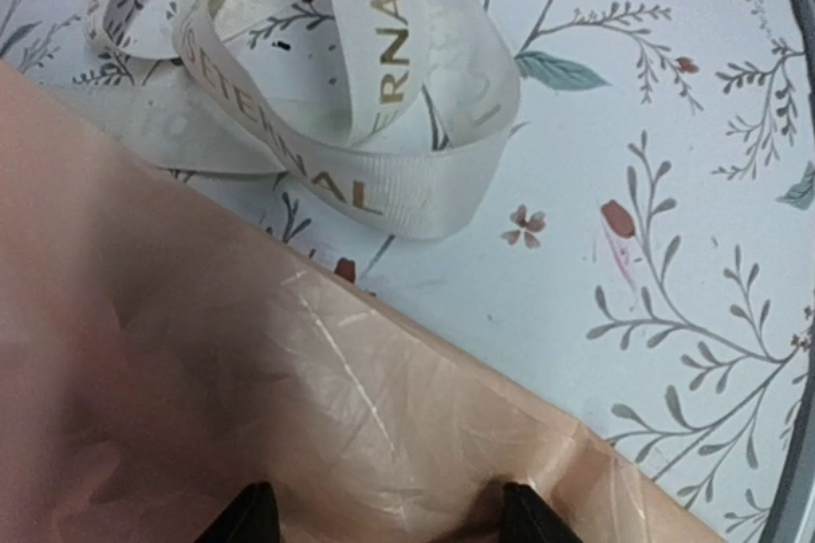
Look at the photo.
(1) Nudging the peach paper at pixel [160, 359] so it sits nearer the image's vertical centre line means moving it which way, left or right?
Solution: right
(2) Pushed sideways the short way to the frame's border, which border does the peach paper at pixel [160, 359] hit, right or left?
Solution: left
